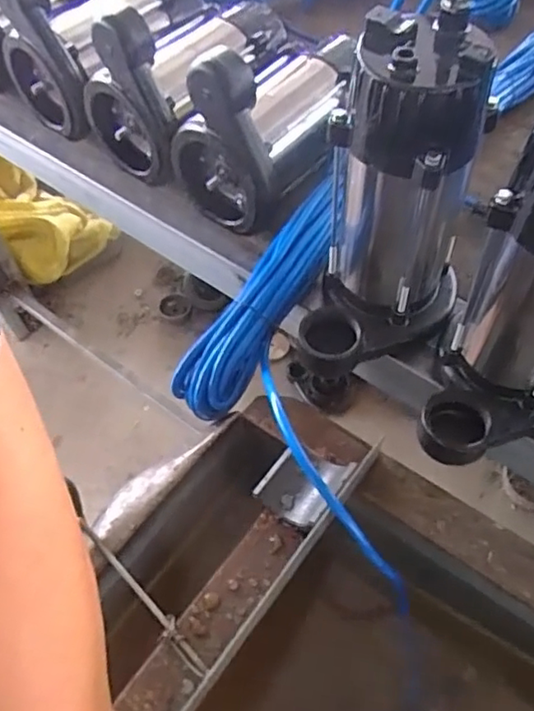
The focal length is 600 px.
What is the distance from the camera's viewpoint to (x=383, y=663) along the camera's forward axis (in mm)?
548

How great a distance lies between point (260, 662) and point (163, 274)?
4.024 feet

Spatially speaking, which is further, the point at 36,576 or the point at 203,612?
the point at 203,612

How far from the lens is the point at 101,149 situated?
726 mm

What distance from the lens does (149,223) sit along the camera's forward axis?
668 millimetres

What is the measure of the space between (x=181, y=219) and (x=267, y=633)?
0.44 metres

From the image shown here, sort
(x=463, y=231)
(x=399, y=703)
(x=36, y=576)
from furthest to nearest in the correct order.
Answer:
1. (x=463, y=231)
2. (x=399, y=703)
3. (x=36, y=576)

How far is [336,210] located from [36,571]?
433 millimetres

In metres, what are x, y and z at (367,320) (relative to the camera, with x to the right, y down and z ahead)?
(0.091, -0.028, 0.543)

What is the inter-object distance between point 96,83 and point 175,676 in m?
0.55

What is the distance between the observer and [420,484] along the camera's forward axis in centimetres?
46.8

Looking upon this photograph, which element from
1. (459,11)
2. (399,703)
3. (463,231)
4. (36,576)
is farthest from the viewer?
(463,231)

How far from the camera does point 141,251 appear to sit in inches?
65.00

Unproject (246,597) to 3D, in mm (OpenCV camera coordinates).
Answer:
(-14, 176, 420)

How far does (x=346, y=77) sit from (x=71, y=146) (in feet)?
1.07

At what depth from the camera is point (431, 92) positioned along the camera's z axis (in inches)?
14.69

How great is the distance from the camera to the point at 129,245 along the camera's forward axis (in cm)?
164.7

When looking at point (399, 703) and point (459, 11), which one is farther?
point (399, 703)

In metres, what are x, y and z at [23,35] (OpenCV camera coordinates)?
(-0.253, -0.329, 0.673)

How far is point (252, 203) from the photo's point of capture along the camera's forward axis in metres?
0.60

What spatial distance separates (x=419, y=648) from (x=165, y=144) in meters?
0.55

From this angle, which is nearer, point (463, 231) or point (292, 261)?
point (292, 261)

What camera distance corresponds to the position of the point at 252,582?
0.42 meters
